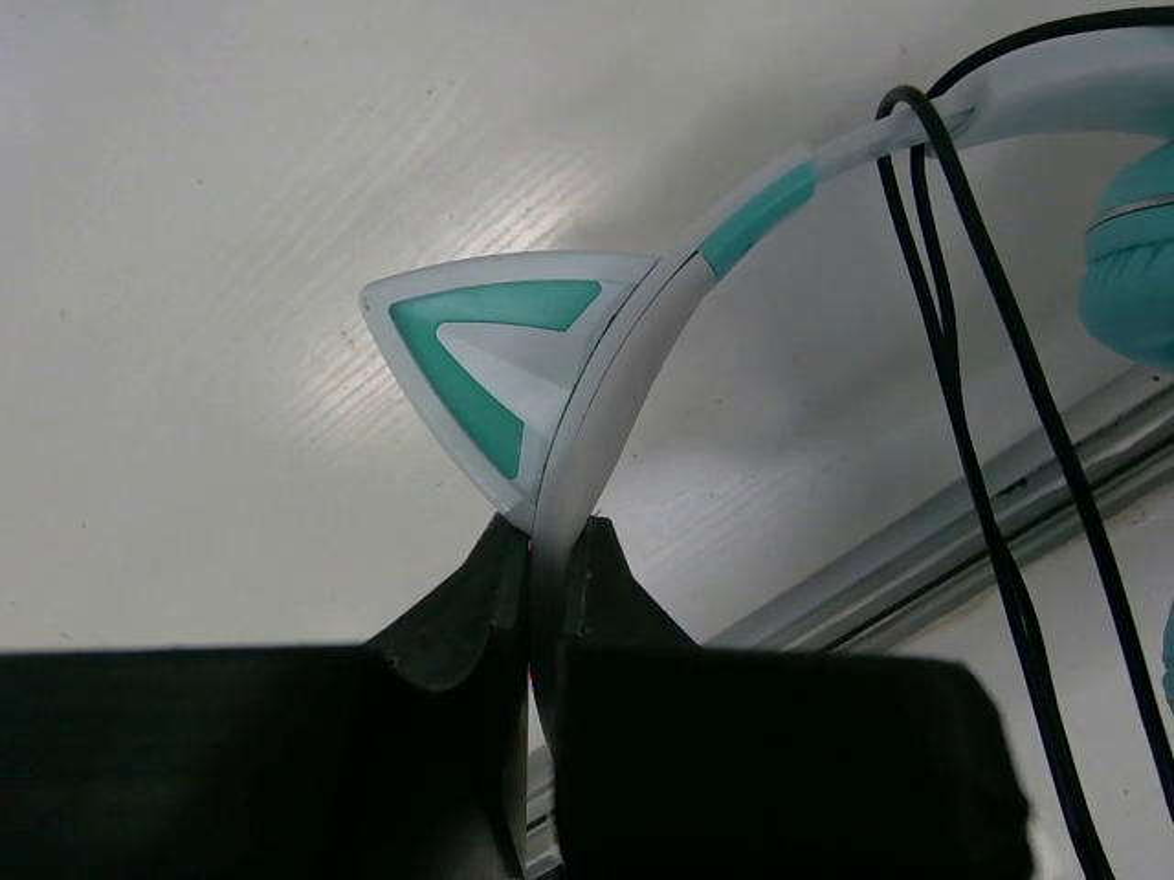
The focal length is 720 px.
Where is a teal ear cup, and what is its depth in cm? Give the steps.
Position in the image: (1138, 257)
Edge pixels: (1126, 167), (1126, 356)
Apparent span = 356 − 167 = 189 px
Physical span ≈ 3.6 cm
Distance = focal length × physical span ÷ apparent span = 720 × 3.6 ÷ 189 = 13.7 cm
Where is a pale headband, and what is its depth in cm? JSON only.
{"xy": [624, 358], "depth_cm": 11.9}
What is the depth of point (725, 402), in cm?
26.3
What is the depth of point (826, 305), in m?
0.249
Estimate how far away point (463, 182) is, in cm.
24.4
